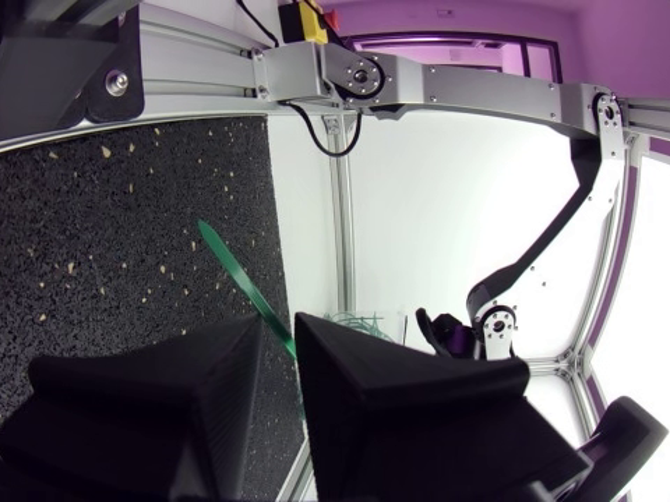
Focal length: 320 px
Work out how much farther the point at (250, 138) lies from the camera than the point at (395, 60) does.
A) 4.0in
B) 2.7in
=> B
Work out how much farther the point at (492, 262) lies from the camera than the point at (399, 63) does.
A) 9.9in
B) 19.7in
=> B
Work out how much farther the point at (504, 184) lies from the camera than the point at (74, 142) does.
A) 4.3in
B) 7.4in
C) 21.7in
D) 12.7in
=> C
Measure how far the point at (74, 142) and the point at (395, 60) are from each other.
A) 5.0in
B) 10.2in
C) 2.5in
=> B
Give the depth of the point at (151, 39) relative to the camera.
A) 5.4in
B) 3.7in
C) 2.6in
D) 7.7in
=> A
